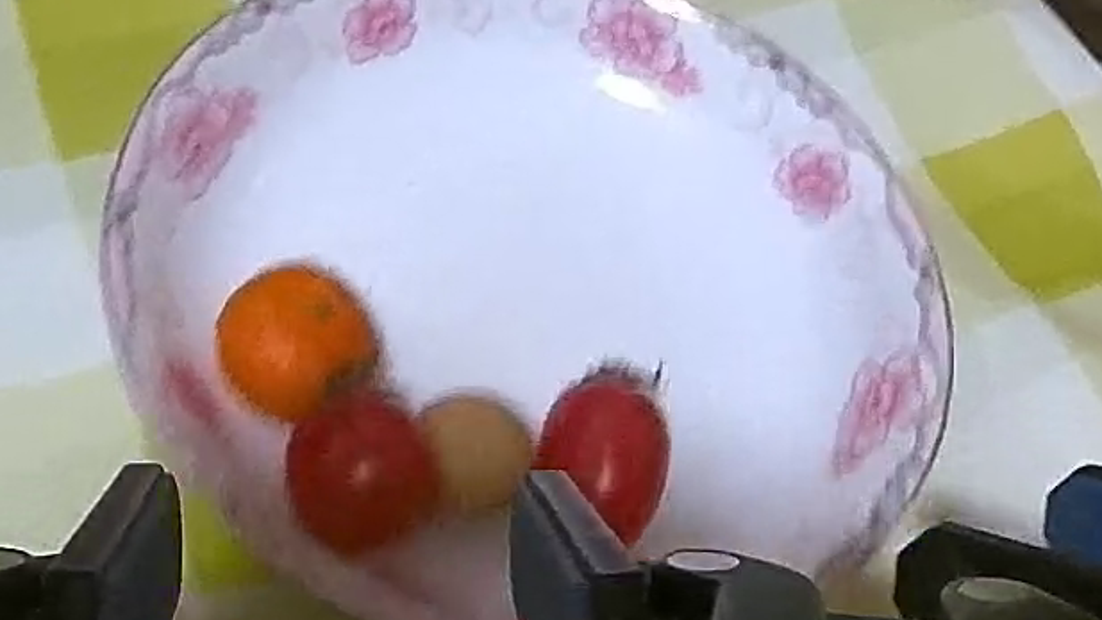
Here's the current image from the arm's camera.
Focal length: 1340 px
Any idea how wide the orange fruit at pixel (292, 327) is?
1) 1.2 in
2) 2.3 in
1) 1.2 in

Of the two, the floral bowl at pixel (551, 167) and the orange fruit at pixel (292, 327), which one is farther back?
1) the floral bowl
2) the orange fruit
1) the floral bowl

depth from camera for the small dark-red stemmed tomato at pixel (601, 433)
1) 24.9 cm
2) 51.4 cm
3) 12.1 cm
1) 24.9 cm

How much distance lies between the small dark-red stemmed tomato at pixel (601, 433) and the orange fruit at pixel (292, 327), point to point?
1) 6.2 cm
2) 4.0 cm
1) 6.2 cm

